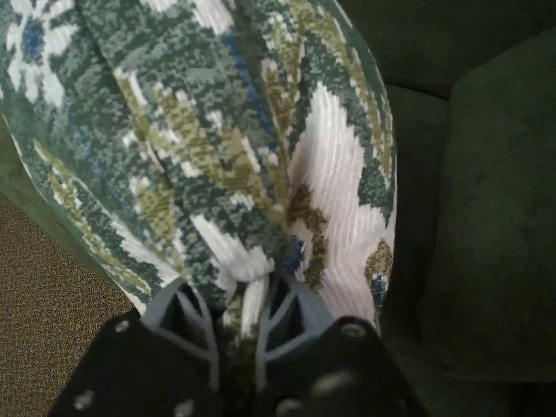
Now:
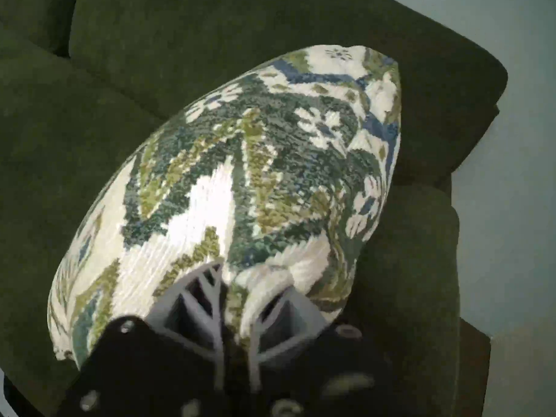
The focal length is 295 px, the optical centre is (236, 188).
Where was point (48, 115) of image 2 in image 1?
hidden
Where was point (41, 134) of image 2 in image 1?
hidden
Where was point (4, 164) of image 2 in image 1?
hidden
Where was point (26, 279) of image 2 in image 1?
hidden
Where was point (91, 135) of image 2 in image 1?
hidden
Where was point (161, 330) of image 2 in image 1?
on the gripper
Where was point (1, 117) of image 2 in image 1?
hidden
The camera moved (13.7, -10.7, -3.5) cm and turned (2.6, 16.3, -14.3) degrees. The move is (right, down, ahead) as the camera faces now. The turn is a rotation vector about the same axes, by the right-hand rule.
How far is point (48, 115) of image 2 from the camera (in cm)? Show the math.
In image 1: hidden, so can't triangulate
Depth by eye ≈ 64.0 cm
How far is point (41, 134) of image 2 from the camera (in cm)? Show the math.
In image 1: hidden, so can't triangulate
Depth by eye ≈ 59.9 cm
